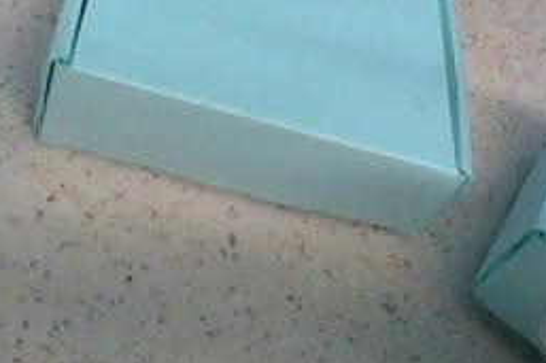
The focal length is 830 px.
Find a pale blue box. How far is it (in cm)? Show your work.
Position in the image: (236, 56)
Edge pixels: (65, 5), (467, 111)
Span in the image = √((467 − 65)² + (111 − 5)²) = 416 px
True span ≈ 15.4 cm
Depth = focal length × true span / span in the image = 830 × 15.4 / 416 = 30.7 cm
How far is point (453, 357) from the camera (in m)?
0.310
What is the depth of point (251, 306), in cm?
28.7
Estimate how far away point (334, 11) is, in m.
0.325
